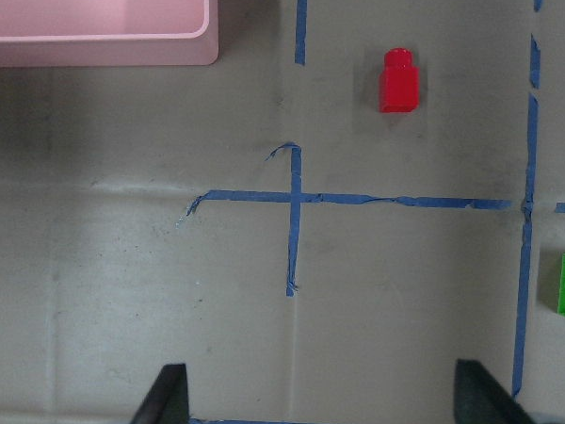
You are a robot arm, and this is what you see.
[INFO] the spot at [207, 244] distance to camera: 451 mm
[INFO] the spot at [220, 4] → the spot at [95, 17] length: 127 mm
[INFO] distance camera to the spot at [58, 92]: 448 mm
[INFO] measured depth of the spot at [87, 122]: 449 mm
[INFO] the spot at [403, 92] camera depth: 413 mm
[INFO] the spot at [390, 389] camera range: 454 mm
